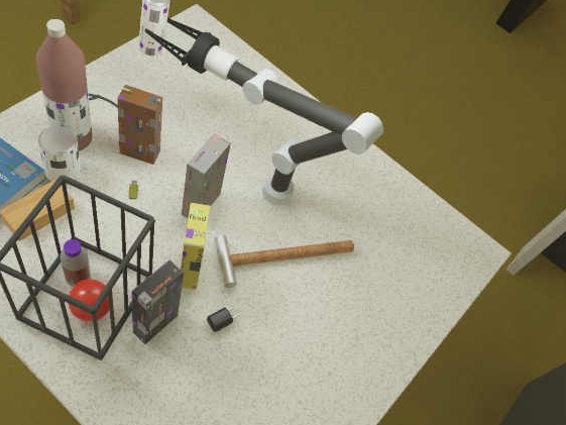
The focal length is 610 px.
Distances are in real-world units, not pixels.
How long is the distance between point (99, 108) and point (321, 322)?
70.6cm

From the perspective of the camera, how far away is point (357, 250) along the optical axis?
1338 mm

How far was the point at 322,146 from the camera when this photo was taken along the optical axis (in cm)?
115.1

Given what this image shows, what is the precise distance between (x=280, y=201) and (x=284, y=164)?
0.407 feet

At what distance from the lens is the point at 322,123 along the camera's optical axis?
1.131 meters

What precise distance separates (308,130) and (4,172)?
695 millimetres

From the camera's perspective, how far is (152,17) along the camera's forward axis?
4.042ft

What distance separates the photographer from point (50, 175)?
1.247 m

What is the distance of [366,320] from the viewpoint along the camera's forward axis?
1.250 m

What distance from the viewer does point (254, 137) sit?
1451mm

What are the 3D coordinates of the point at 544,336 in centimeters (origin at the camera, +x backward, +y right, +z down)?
(-228.5, 98.1, 46.6)

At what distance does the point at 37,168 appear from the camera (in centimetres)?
125.0

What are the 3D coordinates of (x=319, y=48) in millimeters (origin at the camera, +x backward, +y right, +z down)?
(-2883, 169, -763)

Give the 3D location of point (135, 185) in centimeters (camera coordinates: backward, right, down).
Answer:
(-130.2, -31.7, -5.9)

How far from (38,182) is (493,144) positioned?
6.950 feet

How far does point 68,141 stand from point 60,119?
0.210 feet

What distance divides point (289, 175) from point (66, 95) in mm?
471

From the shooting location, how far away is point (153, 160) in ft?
4.377
